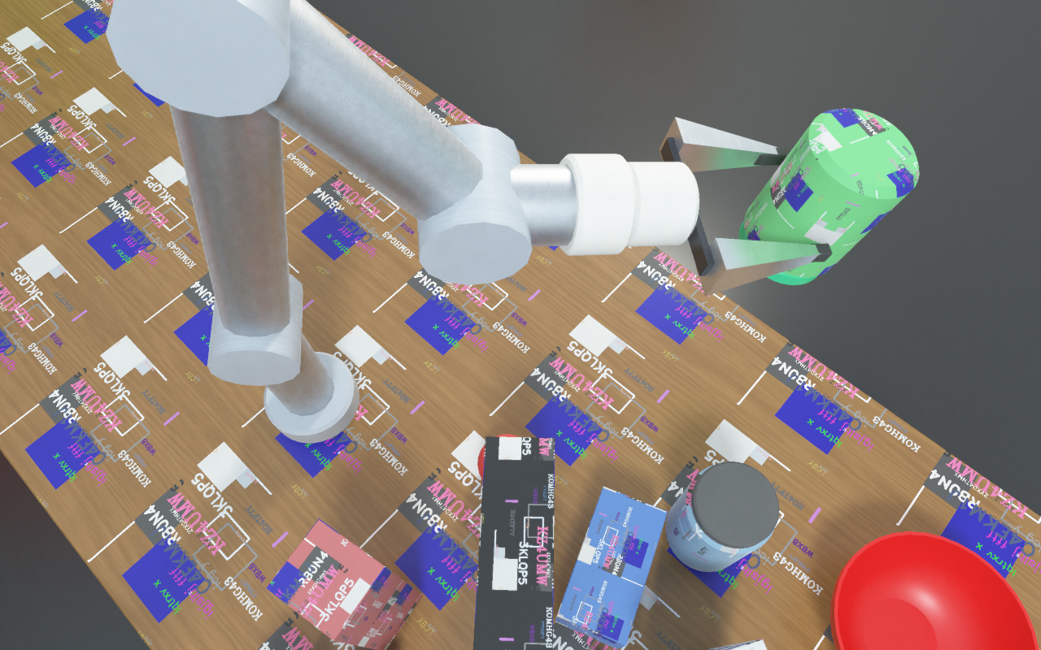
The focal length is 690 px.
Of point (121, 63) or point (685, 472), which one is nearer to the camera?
point (121, 63)

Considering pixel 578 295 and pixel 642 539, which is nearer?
pixel 642 539

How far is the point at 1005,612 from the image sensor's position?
650 millimetres

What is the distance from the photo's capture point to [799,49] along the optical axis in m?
1.98

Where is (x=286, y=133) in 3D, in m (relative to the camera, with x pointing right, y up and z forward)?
(-0.340, 0.279, 1.010)

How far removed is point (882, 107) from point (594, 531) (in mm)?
1701

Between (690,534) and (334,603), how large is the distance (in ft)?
1.05

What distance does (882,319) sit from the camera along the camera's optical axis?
5.192 ft

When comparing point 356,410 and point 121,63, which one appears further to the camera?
point 356,410

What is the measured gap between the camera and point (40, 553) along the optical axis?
1.38 m

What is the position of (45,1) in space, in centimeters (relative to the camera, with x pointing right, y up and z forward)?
(-78.9, 53.9, 115.4)

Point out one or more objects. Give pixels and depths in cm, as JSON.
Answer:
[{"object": "box", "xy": [611, 569], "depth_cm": 65.5}]

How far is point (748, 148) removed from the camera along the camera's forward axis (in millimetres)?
564

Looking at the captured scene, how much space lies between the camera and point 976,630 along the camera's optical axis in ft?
2.20

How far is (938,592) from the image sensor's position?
0.69 metres

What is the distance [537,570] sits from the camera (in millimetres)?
520

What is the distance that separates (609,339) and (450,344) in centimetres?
19.5

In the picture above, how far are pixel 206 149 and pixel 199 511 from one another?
504mm
